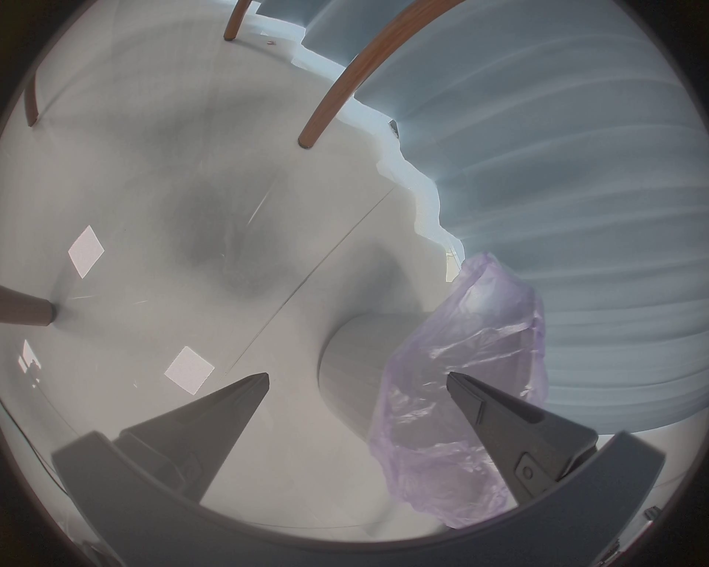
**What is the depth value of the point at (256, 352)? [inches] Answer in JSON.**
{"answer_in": 8.4}

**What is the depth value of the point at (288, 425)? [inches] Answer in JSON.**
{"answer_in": 8.6}

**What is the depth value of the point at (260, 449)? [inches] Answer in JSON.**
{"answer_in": 7.4}

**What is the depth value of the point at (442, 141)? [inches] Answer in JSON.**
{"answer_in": 12.6}

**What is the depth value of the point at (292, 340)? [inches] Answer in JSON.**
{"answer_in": 9.6}

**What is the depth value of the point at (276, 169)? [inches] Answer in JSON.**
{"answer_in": 9.7}

